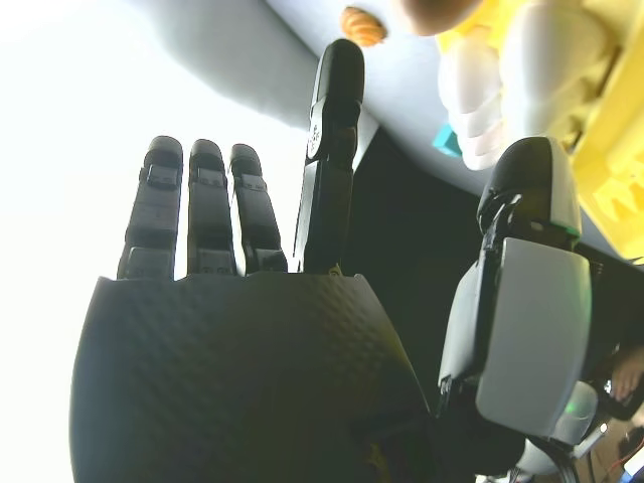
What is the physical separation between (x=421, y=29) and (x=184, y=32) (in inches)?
10.30

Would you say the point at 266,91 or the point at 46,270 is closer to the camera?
the point at 46,270

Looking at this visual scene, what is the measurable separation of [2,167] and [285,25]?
30.5cm

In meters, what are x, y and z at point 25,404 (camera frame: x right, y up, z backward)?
(-0.310, -0.159, -0.313)

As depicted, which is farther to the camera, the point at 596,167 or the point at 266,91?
the point at 266,91

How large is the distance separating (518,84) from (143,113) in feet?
1.013

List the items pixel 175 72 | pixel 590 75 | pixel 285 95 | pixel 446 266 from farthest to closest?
pixel 446 266
pixel 285 95
pixel 175 72
pixel 590 75

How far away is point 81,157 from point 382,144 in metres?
0.489

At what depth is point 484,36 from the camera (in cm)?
16.7

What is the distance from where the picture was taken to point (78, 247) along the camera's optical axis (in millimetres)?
304

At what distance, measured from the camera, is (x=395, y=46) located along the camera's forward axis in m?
0.279

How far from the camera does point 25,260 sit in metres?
0.274

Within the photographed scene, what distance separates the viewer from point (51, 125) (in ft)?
0.821

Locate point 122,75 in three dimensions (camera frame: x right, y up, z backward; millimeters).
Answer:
(-177, 153, -270)

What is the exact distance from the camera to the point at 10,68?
0.716 ft

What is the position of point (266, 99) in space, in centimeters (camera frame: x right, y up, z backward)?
(-7.2, 18.6, -38.8)

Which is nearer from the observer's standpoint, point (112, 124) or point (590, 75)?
point (590, 75)

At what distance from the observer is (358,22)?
0.252 metres

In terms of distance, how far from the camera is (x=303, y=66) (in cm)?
40.0

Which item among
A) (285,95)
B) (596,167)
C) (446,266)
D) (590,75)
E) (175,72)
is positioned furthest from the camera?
(446,266)

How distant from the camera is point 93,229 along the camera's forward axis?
0.309 m

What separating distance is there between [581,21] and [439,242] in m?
0.622

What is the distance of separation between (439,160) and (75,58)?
1.751 ft
